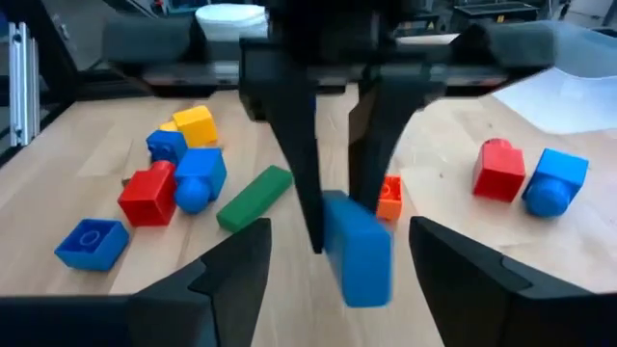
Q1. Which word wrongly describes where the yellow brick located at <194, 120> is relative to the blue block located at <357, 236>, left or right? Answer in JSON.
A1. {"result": "right"}

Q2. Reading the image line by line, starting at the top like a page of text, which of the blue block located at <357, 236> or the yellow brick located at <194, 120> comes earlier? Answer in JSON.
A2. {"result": "the yellow brick"}

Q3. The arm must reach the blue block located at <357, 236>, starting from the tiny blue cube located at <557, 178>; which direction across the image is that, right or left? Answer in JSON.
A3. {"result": "left"}

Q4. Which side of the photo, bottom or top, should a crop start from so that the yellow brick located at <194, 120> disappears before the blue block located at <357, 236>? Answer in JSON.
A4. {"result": "top"}

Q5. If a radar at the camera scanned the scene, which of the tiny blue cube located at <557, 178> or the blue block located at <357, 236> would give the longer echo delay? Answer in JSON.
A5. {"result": "the tiny blue cube"}

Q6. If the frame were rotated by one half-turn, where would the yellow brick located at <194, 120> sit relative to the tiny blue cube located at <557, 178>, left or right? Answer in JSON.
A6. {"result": "right"}

